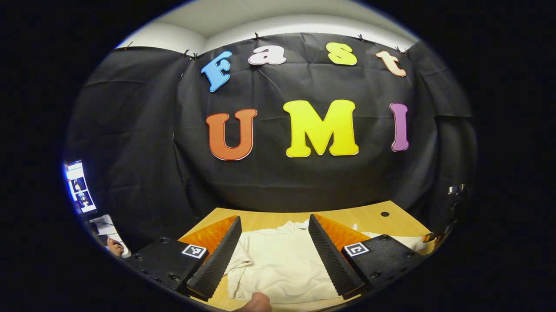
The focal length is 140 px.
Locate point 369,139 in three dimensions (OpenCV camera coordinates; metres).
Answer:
(0.448, -0.110, 0.558)

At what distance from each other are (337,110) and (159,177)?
1.07 m

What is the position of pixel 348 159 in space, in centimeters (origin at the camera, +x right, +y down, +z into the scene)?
(33.0, -0.1, 58.6)

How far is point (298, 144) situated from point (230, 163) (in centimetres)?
36.1

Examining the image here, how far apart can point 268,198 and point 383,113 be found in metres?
0.79

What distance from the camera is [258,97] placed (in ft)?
2.08

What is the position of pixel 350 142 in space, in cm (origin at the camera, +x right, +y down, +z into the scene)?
(33.9, -8.9, 57.2)

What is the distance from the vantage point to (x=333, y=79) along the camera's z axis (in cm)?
55.9

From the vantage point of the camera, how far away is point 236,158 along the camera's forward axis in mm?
679

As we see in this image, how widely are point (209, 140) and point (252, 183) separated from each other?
35.6 centimetres

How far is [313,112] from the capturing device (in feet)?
1.92

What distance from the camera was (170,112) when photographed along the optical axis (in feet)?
2.17

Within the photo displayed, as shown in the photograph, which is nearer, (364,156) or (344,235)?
(344,235)

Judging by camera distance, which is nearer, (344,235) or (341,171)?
(344,235)

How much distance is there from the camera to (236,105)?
0.66 m

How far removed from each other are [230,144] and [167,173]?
1.596 feet

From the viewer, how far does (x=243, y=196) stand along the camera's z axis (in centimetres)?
70.7

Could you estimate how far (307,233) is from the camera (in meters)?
0.48

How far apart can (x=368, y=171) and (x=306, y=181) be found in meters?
0.32

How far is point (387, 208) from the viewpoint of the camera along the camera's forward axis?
556mm

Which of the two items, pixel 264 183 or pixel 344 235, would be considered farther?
pixel 264 183
